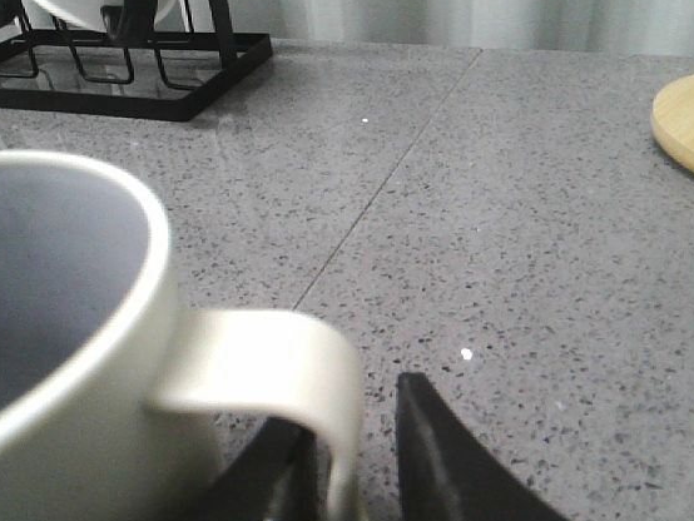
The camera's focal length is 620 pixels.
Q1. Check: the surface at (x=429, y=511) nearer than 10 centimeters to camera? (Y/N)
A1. Y

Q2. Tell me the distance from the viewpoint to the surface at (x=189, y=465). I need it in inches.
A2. The distance from the camera to the surface at (x=189, y=465) is 3.6 inches.

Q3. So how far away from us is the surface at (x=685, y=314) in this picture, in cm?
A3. Relative to the camera, the surface at (x=685, y=314) sits at a depth of 20.4 centimeters.

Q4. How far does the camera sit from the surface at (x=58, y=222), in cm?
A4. The distance from the camera to the surface at (x=58, y=222) is 10.6 centimeters.

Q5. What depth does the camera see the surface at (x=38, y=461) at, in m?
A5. From the viewpoint of this photo, the surface at (x=38, y=461) is 0.063 meters away.

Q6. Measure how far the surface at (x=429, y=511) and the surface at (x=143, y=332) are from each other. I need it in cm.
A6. The distance of the surface at (x=429, y=511) from the surface at (x=143, y=332) is about 4.6 centimeters.

